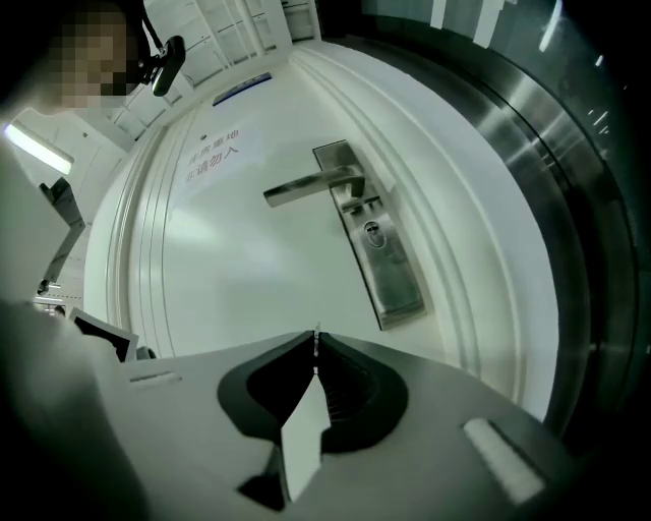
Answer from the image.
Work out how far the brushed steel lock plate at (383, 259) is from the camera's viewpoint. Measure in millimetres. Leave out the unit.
200
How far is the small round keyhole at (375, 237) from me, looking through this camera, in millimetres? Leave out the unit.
206
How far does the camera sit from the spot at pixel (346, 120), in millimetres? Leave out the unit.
250
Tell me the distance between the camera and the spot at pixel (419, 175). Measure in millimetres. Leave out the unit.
186
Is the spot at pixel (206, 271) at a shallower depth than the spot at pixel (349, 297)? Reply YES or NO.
NO
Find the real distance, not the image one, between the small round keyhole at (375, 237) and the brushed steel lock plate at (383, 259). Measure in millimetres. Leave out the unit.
33
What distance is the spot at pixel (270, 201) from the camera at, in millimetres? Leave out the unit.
182
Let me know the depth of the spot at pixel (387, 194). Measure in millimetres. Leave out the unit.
216
